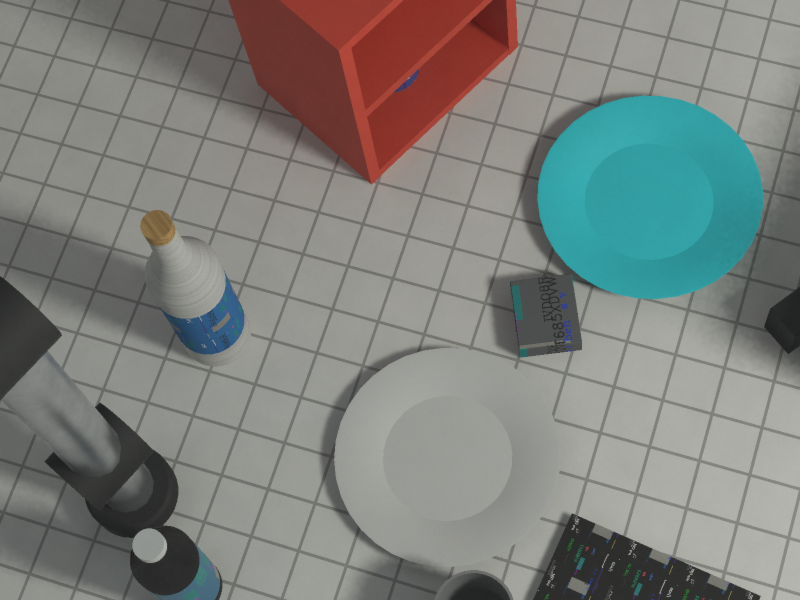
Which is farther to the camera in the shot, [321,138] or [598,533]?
[321,138]

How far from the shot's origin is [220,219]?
1.883 meters

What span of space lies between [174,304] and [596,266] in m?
0.469

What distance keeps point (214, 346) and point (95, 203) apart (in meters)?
0.264

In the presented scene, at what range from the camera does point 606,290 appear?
1.811 metres

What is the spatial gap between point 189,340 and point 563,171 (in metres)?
0.458

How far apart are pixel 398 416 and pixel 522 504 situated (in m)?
0.165

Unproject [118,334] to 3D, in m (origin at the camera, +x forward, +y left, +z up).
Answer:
(1.843, 0.314, -0.038)

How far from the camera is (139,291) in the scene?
1860mm

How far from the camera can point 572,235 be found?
182.5cm

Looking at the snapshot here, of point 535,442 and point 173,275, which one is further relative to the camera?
point 535,442

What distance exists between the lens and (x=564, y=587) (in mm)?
1688

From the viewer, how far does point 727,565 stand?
1.691 metres

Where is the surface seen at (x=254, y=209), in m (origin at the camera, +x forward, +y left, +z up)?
(1.884, 0.166, 0.103)

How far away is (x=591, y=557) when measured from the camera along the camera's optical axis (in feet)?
5.567

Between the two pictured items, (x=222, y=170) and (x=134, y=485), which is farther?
(x=222, y=170)

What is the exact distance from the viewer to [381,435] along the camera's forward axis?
5.798ft
